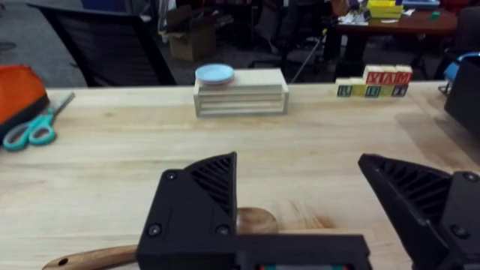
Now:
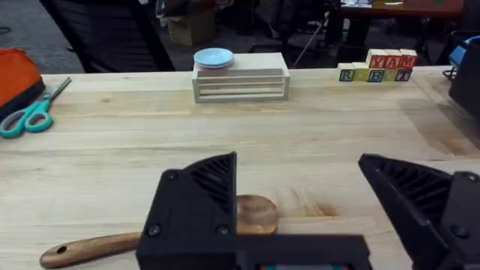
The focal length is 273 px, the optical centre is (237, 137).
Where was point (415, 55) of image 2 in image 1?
[410, 71]
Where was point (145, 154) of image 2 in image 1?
[147, 167]
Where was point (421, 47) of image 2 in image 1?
[417, 63]
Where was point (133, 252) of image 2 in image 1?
[134, 264]
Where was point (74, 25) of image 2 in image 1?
[79, 42]
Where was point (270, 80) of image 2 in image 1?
[269, 96]
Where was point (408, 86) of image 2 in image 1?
[404, 101]
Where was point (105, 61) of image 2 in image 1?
[108, 76]
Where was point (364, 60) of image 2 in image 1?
[361, 76]
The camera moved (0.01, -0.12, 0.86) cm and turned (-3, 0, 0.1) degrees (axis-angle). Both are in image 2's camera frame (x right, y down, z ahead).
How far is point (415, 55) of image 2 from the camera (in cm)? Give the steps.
Match in image 1: (410, 71)
Lens distortion: small
Corrected for the turn = (410, 71) rotated by (3, 0, -0.1) degrees = (412, 55)
Shift in x = 412 - 415 = -3 px, too small to triangulate
Estimated depth ≈ 55.9 cm
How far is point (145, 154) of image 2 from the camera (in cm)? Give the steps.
Match in image 1: (147, 167)
Lens distortion: small
Corrected for the turn = (147, 167) rotated by (3, 0, -0.1) degrees = (147, 153)
Shift in x = 147 - 145 = 2 px, too small to triangulate
Estimated depth ≈ 42.7 cm
